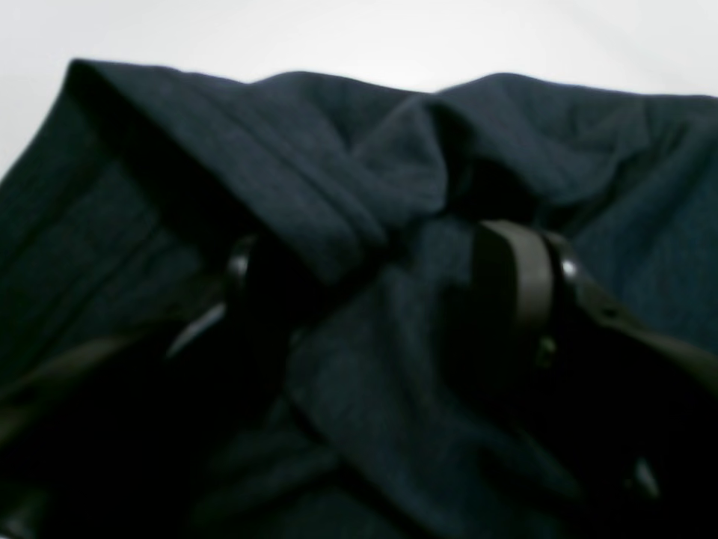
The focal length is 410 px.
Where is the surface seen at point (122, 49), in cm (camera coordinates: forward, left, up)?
(14.1, 7.8, 7.3)

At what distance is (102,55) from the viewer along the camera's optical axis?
0.139 m

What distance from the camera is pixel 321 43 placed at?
0.155m

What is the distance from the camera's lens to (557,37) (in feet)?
0.587

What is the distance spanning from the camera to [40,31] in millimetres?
138

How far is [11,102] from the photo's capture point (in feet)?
0.419

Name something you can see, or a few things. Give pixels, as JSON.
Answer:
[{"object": "shirt", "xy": [321, 172]}]

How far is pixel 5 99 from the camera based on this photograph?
128 millimetres

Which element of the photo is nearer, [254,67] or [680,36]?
[254,67]

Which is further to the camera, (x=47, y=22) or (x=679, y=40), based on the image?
(x=679, y=40)

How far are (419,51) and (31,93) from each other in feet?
0.430

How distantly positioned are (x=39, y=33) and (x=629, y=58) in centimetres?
23.6

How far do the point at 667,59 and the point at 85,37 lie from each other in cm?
24.6

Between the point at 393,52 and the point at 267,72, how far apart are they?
50 mm

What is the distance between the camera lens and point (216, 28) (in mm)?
150

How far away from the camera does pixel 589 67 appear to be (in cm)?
17.6

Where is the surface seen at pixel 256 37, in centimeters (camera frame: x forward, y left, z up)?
(15.1, 3.7, 8.4)
